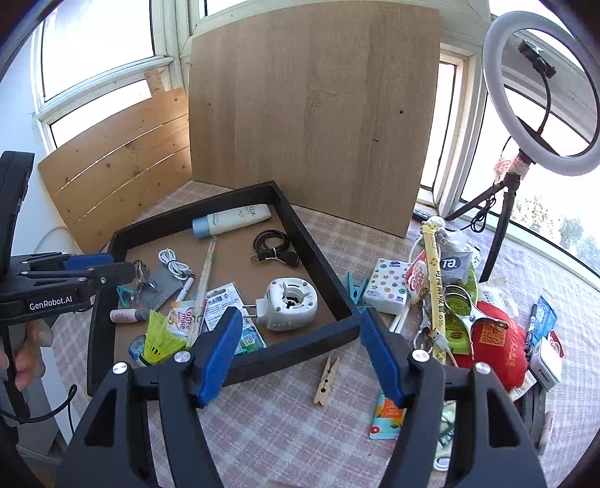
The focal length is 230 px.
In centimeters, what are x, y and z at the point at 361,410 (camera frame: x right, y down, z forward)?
(6.4, 16.8, 19.4)

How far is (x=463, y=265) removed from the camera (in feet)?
0.929

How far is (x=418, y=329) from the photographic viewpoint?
9.90 inches

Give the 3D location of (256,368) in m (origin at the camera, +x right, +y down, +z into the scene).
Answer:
(-0.045, 0.120, 0.210)

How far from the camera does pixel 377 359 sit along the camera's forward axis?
87 millimetres

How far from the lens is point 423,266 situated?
275 mm

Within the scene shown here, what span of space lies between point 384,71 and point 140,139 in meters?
0.548

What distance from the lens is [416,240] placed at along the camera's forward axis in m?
0.345

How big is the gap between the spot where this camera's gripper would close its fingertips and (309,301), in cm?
11.8

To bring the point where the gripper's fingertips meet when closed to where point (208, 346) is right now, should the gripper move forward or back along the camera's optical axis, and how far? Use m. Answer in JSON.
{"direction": "back", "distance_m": 0.049}

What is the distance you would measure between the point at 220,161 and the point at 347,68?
34.8 cm

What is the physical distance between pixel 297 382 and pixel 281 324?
68 mm

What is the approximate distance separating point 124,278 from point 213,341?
0.133 meters

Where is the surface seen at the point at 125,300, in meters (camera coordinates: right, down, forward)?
(-0.285, 0.081, 0.290)

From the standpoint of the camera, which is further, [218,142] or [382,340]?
[218,142]

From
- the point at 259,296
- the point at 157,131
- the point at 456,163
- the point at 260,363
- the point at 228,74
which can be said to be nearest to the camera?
the point at 260,363

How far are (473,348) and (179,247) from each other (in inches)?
18.73

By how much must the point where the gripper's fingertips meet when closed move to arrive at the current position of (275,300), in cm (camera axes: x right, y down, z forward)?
(-2.8, 1.6, 10.8)

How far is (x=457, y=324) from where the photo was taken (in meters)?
0.236

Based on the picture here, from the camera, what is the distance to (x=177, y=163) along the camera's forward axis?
0.531m

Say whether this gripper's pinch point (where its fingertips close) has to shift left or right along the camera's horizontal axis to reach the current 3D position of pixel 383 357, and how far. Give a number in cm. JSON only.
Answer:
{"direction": "right", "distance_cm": 3.2}

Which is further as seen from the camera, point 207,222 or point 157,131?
point 157,131

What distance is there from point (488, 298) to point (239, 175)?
1.755 feet

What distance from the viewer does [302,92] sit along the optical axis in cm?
32.7

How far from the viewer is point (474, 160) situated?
34.7 cm

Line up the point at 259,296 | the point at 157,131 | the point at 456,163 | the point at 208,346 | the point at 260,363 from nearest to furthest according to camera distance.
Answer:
the point at 208,346, the point at 260,363, the point at 259,296, the point at 456,163, the point at 157,131
